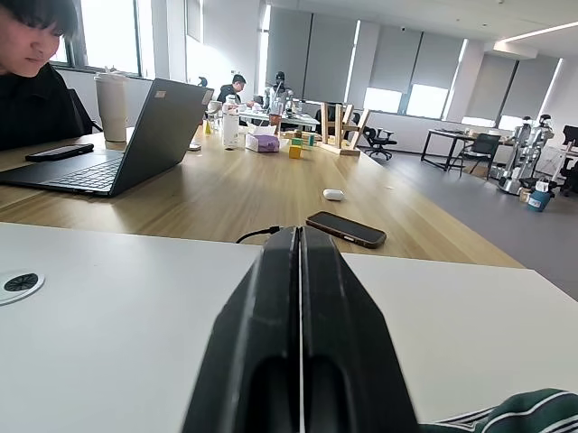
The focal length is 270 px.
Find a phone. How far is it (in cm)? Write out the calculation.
Pixel: (345, 230)
Edges: (308, 216), (384, 242)
Size in the image = √((384 − 308)² + (242 − 216)²) = 80 px
Real size ≈ 15.8 cm
Distance = focal length × real size / size in the image = 270 × 15.8 / 80 = 53.3 cm
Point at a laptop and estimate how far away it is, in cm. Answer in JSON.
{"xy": [136, 135], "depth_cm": 49.9}
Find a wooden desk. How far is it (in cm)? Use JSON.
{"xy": [227, 193], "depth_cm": 66.0}
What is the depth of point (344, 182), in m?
0.938
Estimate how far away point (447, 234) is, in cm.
59.1
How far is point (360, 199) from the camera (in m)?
0.766
